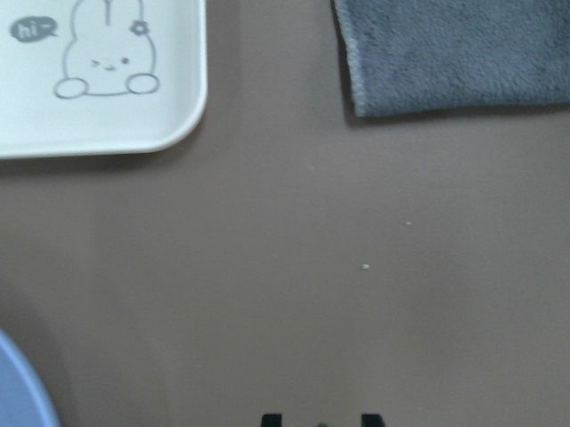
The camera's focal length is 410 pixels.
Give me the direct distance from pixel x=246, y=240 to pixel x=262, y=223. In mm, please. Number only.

12

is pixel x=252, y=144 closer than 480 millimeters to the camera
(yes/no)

yes

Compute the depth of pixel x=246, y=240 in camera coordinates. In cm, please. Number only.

21.6

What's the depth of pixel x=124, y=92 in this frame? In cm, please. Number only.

23.0

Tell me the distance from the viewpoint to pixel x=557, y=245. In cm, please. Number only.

20.6

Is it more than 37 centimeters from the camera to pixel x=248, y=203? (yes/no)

no

